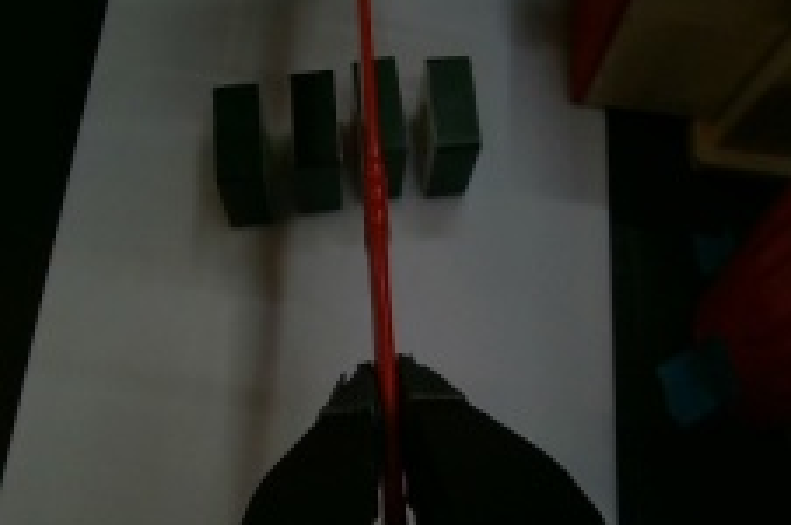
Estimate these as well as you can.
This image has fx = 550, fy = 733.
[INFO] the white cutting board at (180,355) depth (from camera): 0.260 meters
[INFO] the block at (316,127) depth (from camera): 0.250 meters
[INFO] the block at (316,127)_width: 0.019 meters
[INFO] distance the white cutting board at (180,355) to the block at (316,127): 0.103 meters
